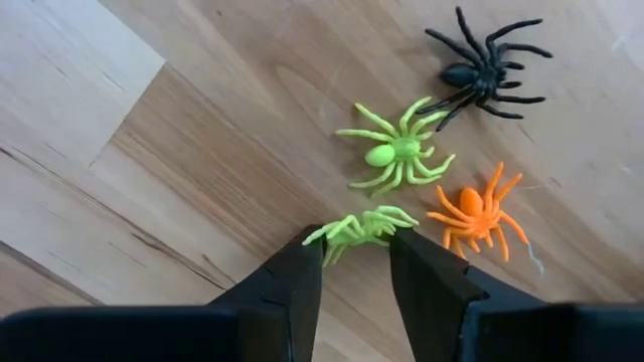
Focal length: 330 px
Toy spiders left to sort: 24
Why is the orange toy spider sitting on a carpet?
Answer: It's on a wood-look surface, not carpet.
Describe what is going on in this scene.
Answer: Several toy spiders in green, black and orange are on a wood-look surface. The dark gripper fingers at the bottom of the view are on either side of one of the green ones.
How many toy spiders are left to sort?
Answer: 24 toy spiders
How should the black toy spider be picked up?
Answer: Grip it gently around the body so the thin legs don't get bent.
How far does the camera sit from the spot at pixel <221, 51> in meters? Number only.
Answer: 0.082
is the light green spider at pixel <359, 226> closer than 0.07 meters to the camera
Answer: no
